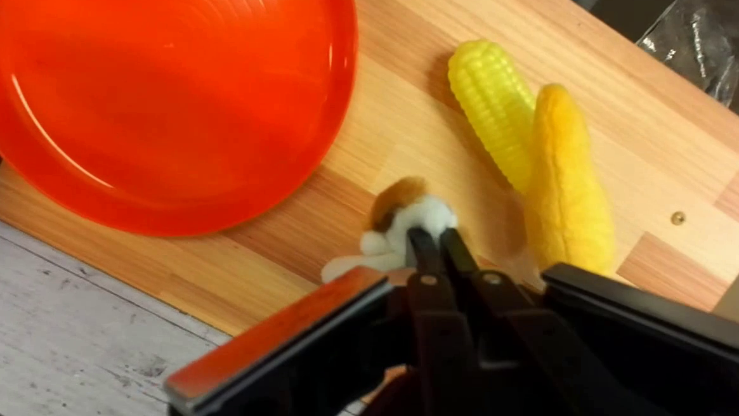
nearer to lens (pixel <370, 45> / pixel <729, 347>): pixel <729, 347>
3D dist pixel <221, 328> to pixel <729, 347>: 0.248 m
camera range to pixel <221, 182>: 0.253 m
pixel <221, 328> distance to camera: 0.277 m
